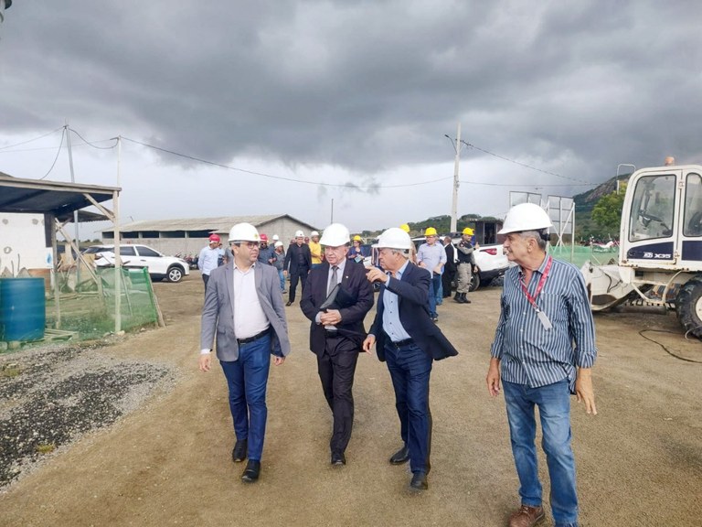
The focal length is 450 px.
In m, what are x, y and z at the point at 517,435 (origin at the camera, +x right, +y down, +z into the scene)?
(1.01, 1.04, 2.71)

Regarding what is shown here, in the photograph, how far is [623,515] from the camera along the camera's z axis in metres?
2.79

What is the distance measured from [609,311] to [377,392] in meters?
7.65

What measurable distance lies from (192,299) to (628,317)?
1177cm

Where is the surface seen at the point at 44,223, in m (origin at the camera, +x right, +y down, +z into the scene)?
(-11.04, -1.43, 16.19)

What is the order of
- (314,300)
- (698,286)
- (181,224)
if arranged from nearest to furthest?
(314,300)
(698,286)
(181,224)

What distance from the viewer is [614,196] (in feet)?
145

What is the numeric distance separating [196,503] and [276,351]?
1197mm

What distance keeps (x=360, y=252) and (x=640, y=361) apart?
13001 mm

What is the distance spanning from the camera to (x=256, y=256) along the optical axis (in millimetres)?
3660

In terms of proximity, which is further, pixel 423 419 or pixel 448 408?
pixel 448 408

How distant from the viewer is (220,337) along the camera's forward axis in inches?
138

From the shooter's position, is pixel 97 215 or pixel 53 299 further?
pixel 97 215

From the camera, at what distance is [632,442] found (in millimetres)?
3764

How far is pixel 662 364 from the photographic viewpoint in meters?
6.06

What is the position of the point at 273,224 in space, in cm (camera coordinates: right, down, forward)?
(-629, -316, 3659)

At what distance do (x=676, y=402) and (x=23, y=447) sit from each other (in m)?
6.26

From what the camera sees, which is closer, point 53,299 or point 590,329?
point 590,329

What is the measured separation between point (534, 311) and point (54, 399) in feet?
16.8

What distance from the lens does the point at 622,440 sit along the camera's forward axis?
3799mm

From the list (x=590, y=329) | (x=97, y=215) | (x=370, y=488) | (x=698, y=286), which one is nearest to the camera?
(x=590, y=329)

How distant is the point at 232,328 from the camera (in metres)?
3.49

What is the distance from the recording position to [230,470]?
3.48m
